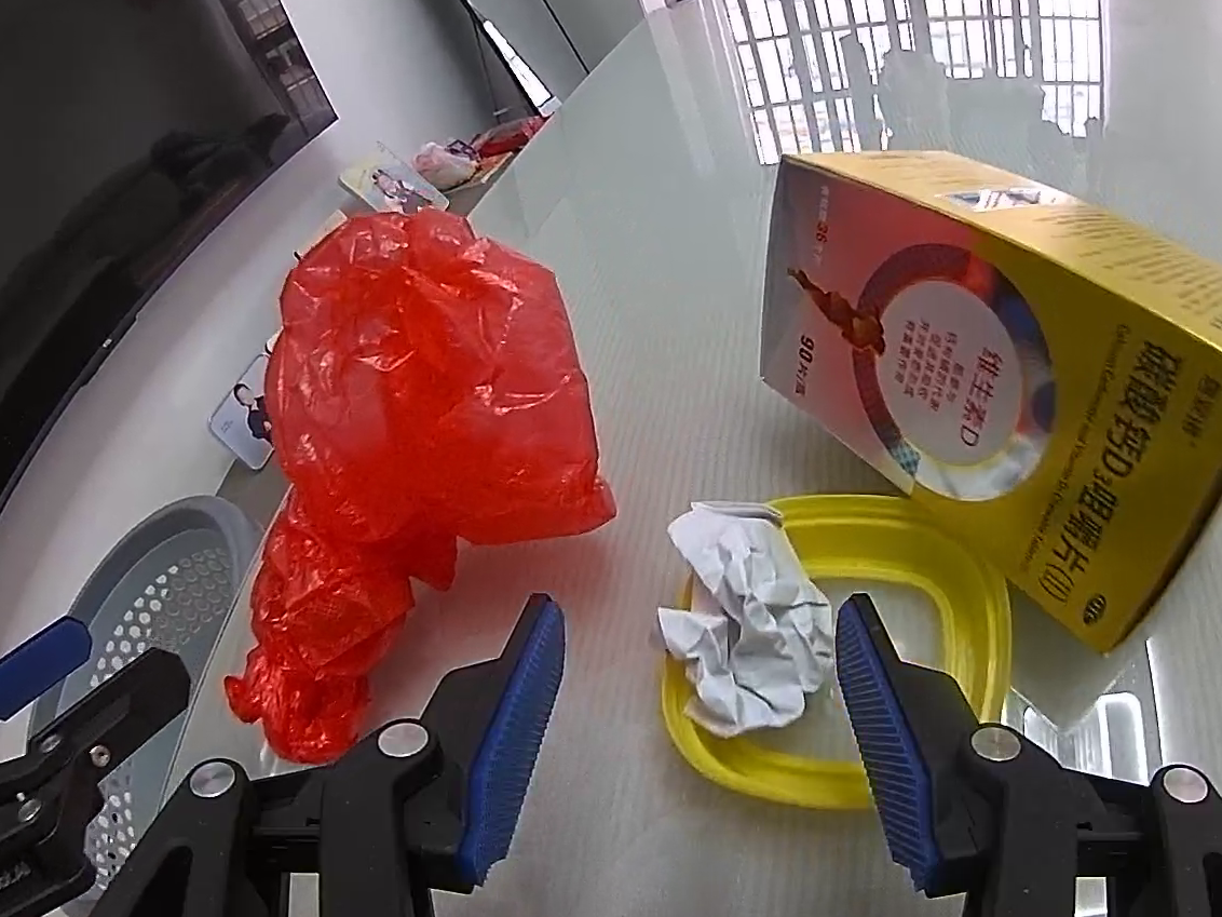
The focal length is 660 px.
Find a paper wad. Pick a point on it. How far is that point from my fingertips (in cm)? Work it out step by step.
Where the fingertips would meet: pixel (704, 643), depth ~ 12.9 cm
Paper wad: pixel (747, 657), depth ~ 12.9 cm
Ahead = object depth - fingertip depth = 12.9 - 12.9 = 0.0 cm
Right of the fingertips ~ 0.9 cm
Down from the fingertips ~ 0.3 cm
Distance = sqrt(ahead**2 + right**2 + down**2) = sqrt(0.0**2 + 0.9**2 + 0.3**2) = 0.9 cm
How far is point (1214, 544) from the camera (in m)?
0.138
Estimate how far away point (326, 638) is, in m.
0.149
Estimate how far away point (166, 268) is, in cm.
74.1
